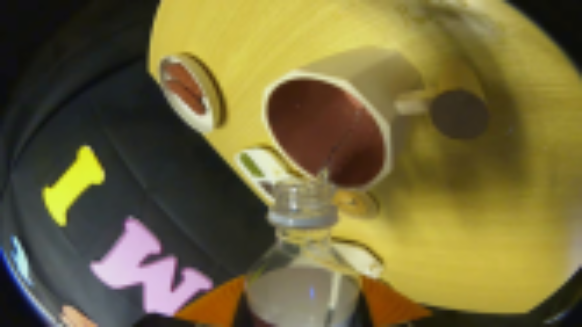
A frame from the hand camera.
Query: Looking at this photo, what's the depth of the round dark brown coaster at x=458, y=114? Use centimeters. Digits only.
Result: 5.8
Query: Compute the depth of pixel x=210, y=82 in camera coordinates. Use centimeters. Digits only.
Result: 30.5
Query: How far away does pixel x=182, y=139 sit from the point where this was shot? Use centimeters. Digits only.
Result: 61.8
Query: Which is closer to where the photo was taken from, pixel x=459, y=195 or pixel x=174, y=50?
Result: pixel x=459, y=195
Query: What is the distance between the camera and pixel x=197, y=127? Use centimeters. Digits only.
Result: 44.0
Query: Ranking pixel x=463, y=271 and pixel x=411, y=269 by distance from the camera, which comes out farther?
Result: pixel x=411, y=269
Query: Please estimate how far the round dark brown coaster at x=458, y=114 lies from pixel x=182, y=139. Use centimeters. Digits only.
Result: 69.4
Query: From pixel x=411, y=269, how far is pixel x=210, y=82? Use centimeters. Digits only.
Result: 56.8
